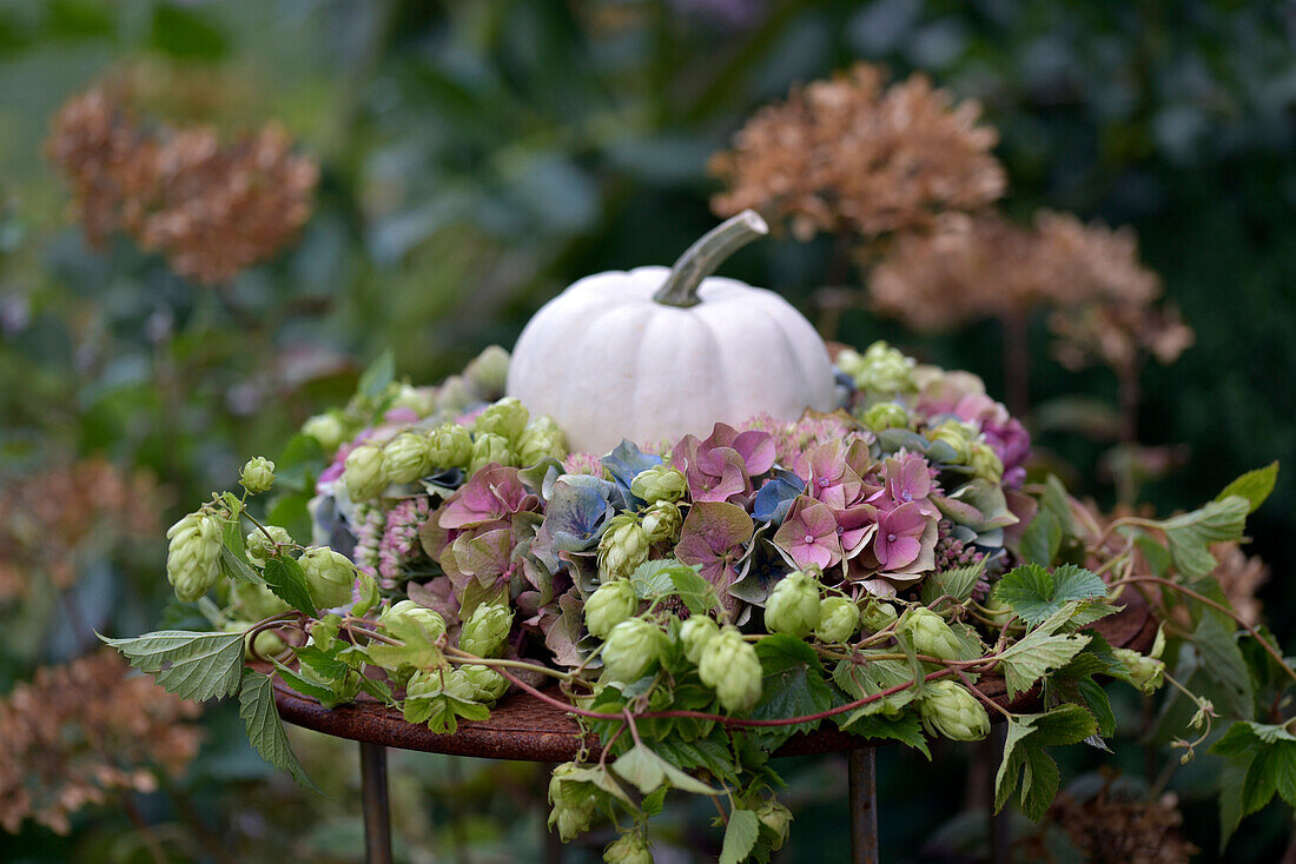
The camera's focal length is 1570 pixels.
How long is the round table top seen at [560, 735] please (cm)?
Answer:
33.5 centimetres
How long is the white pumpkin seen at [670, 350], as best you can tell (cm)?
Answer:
14.2 centimetres
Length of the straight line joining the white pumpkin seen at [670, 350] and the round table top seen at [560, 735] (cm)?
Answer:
19.8 centimetres
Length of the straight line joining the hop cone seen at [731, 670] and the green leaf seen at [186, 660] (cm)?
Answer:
21.0 centimetres
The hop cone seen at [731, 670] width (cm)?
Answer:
2.8 centimetres
